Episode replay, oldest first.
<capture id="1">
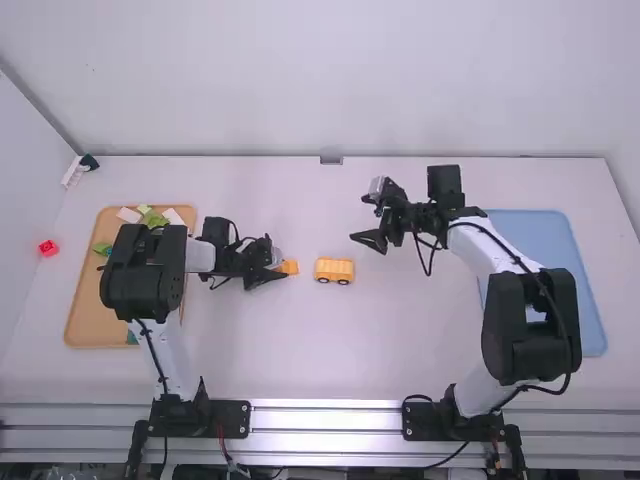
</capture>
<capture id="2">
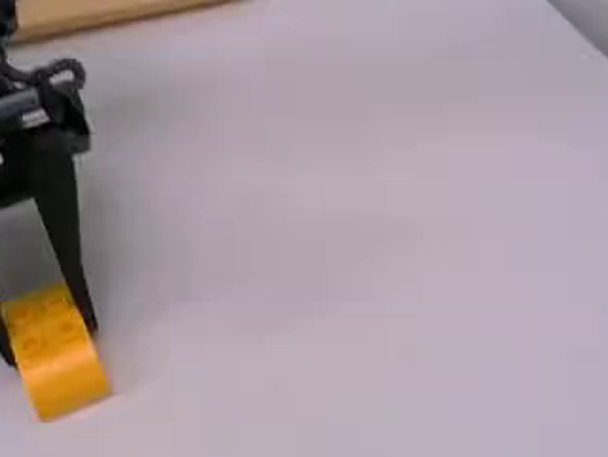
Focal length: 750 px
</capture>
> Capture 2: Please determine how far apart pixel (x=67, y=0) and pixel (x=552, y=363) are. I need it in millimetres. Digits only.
390
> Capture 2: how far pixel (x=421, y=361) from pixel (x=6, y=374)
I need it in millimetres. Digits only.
183
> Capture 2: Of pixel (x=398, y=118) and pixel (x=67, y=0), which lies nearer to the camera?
pixel (x=398, y=118)
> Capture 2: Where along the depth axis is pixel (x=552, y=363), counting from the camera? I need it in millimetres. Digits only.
334
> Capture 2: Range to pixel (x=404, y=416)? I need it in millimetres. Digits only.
313
